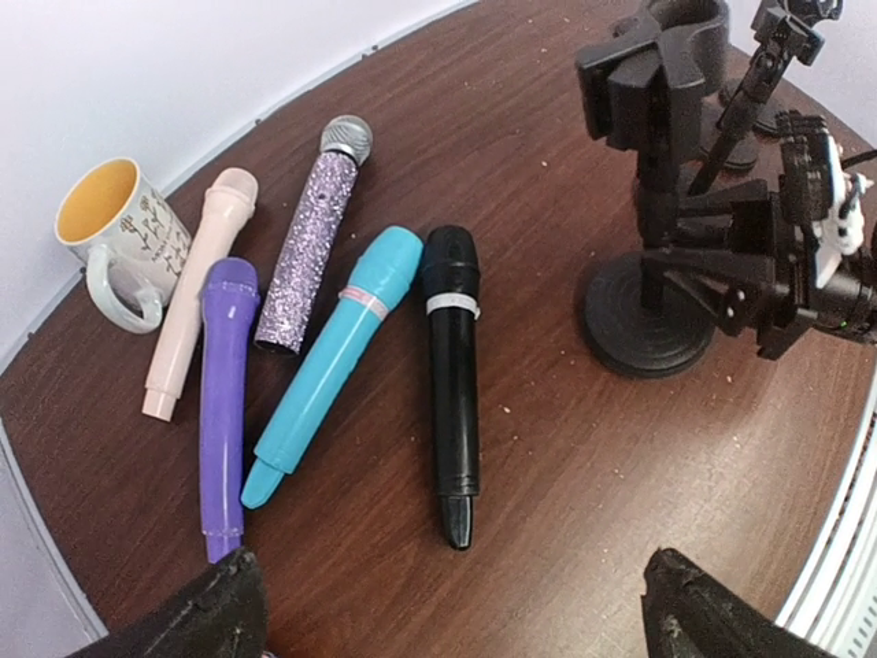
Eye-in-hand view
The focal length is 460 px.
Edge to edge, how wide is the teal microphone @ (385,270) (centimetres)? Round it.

Just about 3 centimetres.

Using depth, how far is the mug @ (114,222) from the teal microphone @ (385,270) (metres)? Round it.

0.21 metres

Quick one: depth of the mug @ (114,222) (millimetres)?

Maybe 265 millimetres.

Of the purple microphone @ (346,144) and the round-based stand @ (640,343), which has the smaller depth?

The round-based stand, I think.

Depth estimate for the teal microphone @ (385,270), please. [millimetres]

It's roughly 334 millimetres from the lens.

